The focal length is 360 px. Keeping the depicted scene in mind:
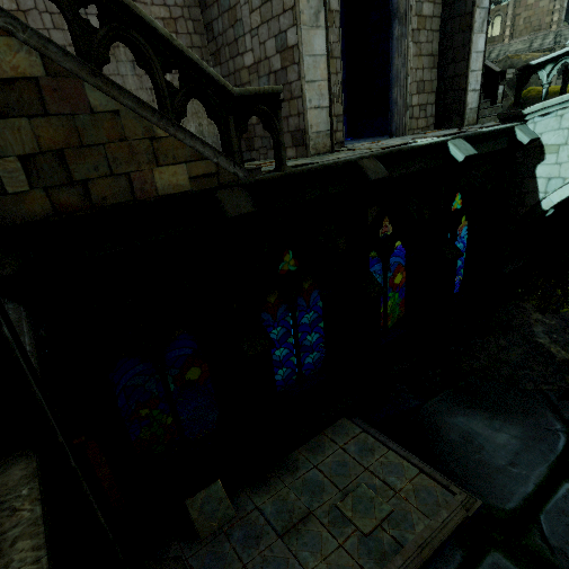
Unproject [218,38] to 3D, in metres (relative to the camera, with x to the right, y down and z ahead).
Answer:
(-1.88, -6.70, 10.42)

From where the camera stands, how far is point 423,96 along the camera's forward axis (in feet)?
41.3

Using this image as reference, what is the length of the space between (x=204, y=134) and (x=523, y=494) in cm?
1195

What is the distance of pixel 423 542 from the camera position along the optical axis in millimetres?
6197

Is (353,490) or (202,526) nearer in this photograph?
(202,526)

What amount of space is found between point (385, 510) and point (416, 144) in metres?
7.70

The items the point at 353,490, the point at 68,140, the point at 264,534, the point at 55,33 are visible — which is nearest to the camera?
the point at 68,140

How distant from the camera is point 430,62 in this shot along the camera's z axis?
12.4 meters

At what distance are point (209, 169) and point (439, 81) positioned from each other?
1058 cm

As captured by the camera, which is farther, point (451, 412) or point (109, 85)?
point (451, 412)

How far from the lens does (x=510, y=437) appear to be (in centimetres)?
856

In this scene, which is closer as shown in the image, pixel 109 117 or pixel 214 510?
pixel 109 117

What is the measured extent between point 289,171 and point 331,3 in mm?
5987

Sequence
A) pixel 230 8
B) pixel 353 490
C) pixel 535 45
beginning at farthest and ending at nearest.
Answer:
1. pixel 535 45
2. pixel 230 8
3. pixel 353 490

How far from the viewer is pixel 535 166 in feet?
37.3

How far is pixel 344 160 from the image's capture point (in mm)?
7243

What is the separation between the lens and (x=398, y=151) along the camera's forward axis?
8.11 m

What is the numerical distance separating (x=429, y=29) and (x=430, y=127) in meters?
2.77

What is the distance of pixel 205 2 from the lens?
1038 cm

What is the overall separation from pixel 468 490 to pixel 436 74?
12.4 metres

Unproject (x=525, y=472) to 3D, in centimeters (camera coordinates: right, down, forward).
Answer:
(510, 404, 767)

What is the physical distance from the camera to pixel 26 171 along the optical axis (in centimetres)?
427

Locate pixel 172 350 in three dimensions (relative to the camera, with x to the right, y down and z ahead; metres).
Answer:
(-5.90, 3.54, 18.37)
